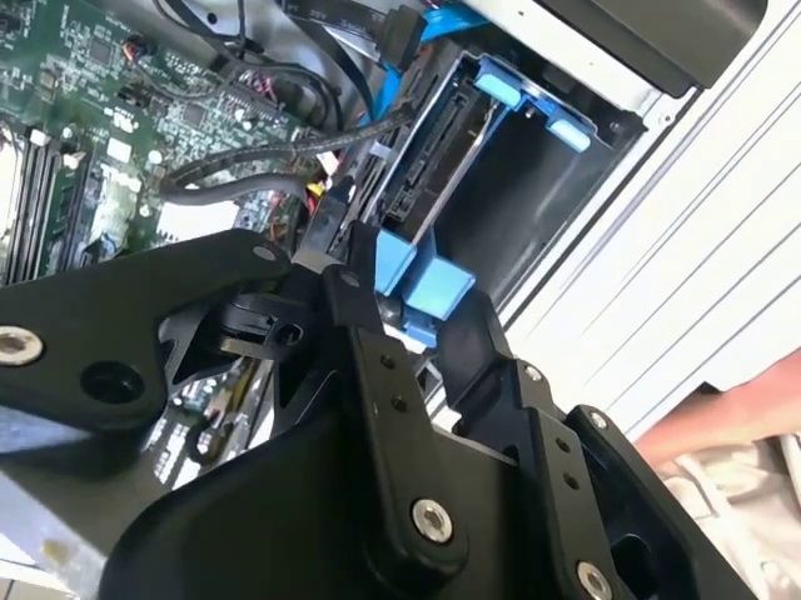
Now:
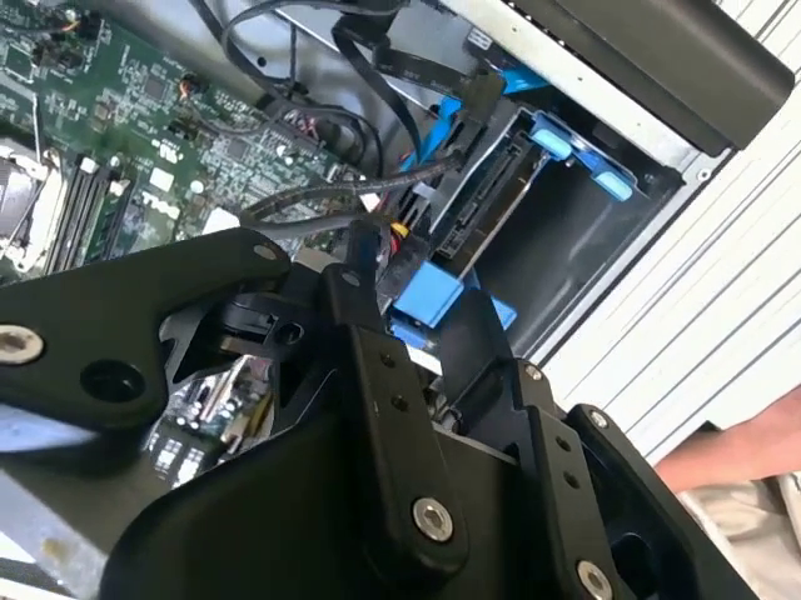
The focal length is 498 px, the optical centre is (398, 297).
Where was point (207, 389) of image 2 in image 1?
hidden
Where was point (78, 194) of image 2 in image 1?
[34, 169]
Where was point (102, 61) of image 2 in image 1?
[41, 24]
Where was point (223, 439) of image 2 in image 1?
[206, 414]
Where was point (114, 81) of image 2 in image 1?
[57, 46]
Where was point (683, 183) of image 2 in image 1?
[645, 128]
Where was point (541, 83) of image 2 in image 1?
[479, 20]
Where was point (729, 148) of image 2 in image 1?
[693, 87]
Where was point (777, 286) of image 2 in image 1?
[774, 242]
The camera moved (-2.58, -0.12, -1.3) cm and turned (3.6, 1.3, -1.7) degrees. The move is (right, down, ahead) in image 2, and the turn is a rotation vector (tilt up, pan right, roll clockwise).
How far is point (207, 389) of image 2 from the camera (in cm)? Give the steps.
Match in image 1: hidden, so can't triangulate
Depth ≈ 40.9 cm
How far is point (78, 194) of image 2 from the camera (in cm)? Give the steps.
Match in image 1: (34, 169)
Lens distortion: small
With the camera's turn undone = (34, 169) rotated by (-3.6, -1.3, 1.7) degrees = (25, 189)
Shift in x = 25 - 78 = -53 px
Pixels from centre = 25 - 398 = -373 px
Depth = (focal length × move right - pixels from centre × move ahead) / shift = (498 × (-2.58) - (-373) × (-1.3)) / (-53) = (-1284.84 - 484.9) / (-53) = -1769.74 / (-53) = 33.4 cm
